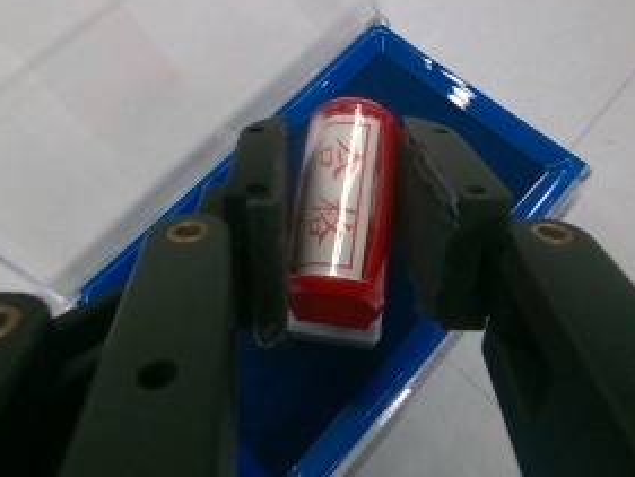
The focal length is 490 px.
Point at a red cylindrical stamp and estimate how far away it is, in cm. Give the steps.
Pixel: (346, 177)
Edges: (332, 324), (354, 99)
Apparent size = sqrt((354 - 332)^2 + (324 - 99)^2) = 226 px
Physical size: about 5.0 cm
Distance from the camera = focal length * physical size / apparent size = 490 * 5.0 / 226 = 10.8 cm
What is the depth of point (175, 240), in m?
0.076
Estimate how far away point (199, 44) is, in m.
0.189
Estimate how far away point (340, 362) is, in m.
0.129
